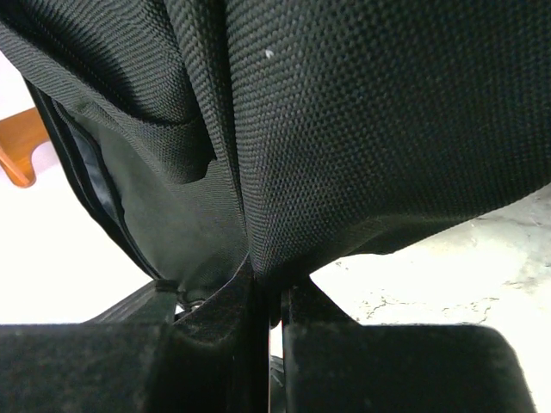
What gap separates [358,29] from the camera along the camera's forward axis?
60 millimetres

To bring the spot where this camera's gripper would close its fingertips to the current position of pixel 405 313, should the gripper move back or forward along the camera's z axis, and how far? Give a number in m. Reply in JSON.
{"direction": "forward", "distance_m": 0.049}

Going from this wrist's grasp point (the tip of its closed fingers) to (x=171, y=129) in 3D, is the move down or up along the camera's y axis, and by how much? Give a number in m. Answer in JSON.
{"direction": "up", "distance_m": 0.042}

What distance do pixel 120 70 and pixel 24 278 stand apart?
842mm

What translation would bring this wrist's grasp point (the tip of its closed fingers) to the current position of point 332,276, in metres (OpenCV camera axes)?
(0.037, 0.027, 0.098)

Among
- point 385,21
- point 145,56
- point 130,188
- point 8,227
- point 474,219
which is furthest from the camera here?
point 8,227

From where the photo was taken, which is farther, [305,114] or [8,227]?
[8,227]

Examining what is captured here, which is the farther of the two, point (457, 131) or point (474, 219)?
point (474, 219)

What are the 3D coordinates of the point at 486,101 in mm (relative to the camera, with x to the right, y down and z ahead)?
(40, -20, 68)

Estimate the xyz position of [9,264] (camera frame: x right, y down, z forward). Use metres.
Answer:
(-0.539, 0.118, 0.773)

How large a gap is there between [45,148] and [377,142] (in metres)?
0.812

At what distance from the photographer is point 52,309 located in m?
0.776

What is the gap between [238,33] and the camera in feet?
0.227

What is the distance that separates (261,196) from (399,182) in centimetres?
3.3

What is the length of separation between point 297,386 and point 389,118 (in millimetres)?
55

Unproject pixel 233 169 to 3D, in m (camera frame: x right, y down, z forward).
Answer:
(-0.011, -0.009, 0.097)

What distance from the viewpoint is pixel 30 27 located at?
3.84 inches

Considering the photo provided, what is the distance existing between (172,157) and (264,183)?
4.4cm

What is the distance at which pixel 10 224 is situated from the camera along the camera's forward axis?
0.791m

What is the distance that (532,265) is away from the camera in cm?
11.8

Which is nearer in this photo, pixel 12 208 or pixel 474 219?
pixel 474 219

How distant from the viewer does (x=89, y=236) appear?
2.730ft

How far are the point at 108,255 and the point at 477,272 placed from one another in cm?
82.7

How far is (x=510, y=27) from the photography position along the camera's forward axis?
60 millimetres

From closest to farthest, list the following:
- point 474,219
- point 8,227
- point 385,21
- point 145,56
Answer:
point 385,21
point 145,56
point 474,219
point 8,227

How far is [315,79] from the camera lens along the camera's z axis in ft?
0.218

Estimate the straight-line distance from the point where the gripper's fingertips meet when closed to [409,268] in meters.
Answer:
0.067
